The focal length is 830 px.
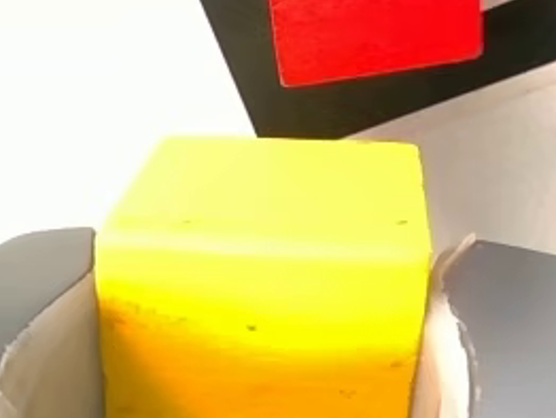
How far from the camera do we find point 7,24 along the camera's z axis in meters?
0.223

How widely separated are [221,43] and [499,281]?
14.2cm

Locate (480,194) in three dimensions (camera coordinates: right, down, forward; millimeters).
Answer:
(53, -3, 239)

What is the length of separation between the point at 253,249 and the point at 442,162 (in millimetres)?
148

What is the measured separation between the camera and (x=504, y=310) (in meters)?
0.092

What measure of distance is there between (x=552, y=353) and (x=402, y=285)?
0.68 inches

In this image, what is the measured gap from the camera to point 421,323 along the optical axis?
0.096 m

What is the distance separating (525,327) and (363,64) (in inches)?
4.10

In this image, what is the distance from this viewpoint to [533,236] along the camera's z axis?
244mm

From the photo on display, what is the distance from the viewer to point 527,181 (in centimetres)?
23.7

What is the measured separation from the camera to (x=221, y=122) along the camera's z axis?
0.233 m

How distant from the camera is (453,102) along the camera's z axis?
9.00 inches

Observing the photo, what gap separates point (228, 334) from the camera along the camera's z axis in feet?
0.323

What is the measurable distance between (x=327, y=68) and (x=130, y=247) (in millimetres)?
98

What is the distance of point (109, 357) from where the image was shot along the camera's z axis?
102 millimetres

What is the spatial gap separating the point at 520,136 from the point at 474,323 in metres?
0.151

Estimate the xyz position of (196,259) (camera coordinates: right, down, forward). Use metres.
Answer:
(-0.010, 0.006, 0.096)

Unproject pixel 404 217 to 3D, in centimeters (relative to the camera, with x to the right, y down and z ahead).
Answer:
(1.4, 0.1, 10.3)
